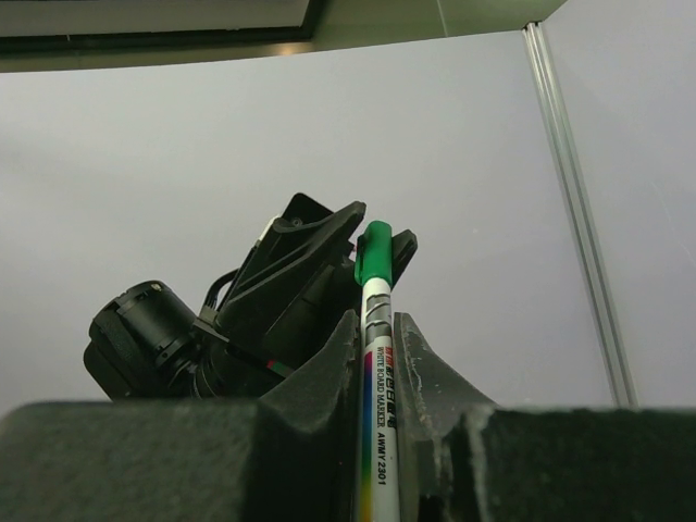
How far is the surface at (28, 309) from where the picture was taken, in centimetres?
63.7 centimetres

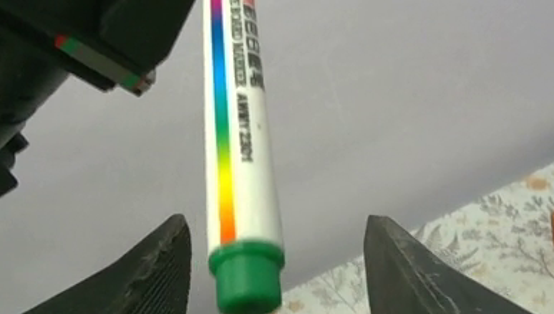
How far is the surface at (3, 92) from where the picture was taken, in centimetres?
23.2 centimetres

